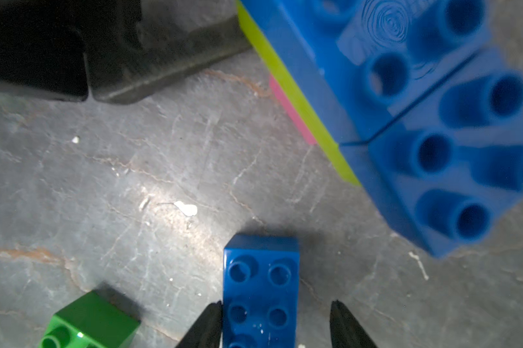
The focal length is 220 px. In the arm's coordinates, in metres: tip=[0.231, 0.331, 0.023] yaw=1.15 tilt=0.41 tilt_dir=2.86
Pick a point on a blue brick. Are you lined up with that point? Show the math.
Blue brick: pixel (260, 274)
Spot straight below the gripper: (278, 313)
Offset right in the picture ≈ -0.007 m
Offset up in the picture ≈ 0.020 m
Picture right, in the arm's axes = (cos(yaw), sin(yaw)) = (cos(1.15), sin(1.15)) = (0.408, 0.913)
Picture up, in the arm's axes = (-sin(yaw), cos(yaw)) = (-0.913, 0.408)
Move = offset right × picture right + offset up × picture up = -0.007 × (0.408, 0.913) + 0.020 × (-0.913, 0.408) = (-0.021, 0.002) m
Target = tip + move = (0.231, 0.331) + (-0.021, 0.002) = (0.210, 0.333) m
Length of the move = √((-0.021)² + 0.002²) = 0.021 m
Lined up (within 0.02 m)? 0.021 ≥ 0.02, so no
